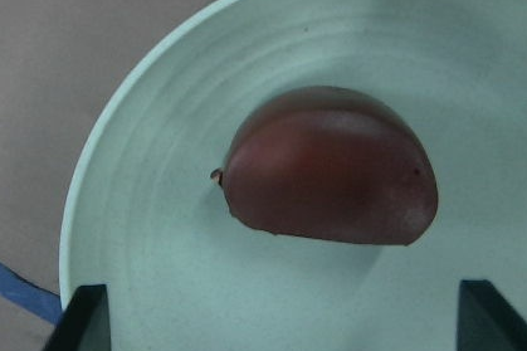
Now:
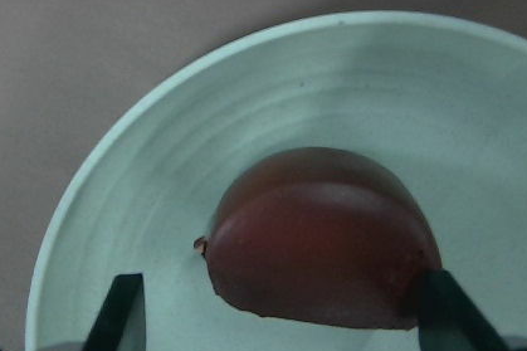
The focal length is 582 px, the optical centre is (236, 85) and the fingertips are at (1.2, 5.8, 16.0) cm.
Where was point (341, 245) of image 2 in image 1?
[345, 166]
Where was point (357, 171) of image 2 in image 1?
[358, 101]
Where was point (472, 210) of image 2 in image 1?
[465, 143]
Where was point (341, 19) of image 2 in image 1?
out of view
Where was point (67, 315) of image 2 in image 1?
[96, 247]
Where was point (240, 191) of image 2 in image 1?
[252, 123]
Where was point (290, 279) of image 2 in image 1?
[300, 198]
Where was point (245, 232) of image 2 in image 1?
[258, 156]
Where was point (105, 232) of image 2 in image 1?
[128, 170]
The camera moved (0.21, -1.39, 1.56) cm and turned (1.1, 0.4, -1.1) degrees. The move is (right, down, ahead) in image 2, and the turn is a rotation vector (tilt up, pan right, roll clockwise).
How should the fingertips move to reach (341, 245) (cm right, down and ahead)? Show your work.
Match in image 1: (345, 166)
Lens distortion: small
Corrected for the turn = (345, 166) rotated by (-1.1, -0.4, 1.1) degrees = (339, 179)
Shift in y = 179 − 245 = -66 px
Pixels from centre = 179 − 85 = 94 px
Depth = (focal length × move down − pixels from centre × move ahead) / shift = (582 × (-1.39) − 94 × 1.56) / (-66) = (-808.98 − 146.64) / (-66) = -955.62 / (-66) = 14.5 cm
Right of the camera = (x − centre x) × depth / focal length = (341 − 236) × 14.5 / 582 = 2.6 cm
Down from the camera = (y − centre y) × depth / focal length = (245 − 85) × 14.5 / 582 = 4.0 cm
Offset = (right, down, depth) − fingertips = (2.6, 4.0, 14.5) − (1.2, 5.8, 16.0) = (1.4, -1.8, -1.5) cm
Between the fingers? no
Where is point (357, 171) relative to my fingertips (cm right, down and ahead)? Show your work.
Match in image 1: (358, 101)
Lens distortion: small
Corrected for the turn = (358, 101) rotated by (-1.1, -0.4, 1.1) degrees = (353, 114)
Shift in y = 114 − 171 = -57 px
Pixels from centre = 114 − 85 = 29 px
Depth = (focal length × move down − pixels from centre × move ahead) / shift = (582 × (-1.39) − 29 × 1.56) / (-57) = (-808.98 − 45.24) / (-57) = -854.22 / (-57) = 15.0 cm
Right of the camera = (x − centre x) × depth / focal length = (357 − 236) × 15.0 / 582 = 3.1 cm
Down from the camera = (y − centre y) × depth / focal length = (171 − 85) × 15.0 / 582 = 2.2 cm
Offset = (right, down, depth) − fingertips = (3.1, 2.2, 15.0) − (1.2, 5.8, 16.0) = (1.9, -3.6, -1.0) cm
Between the fingers? no
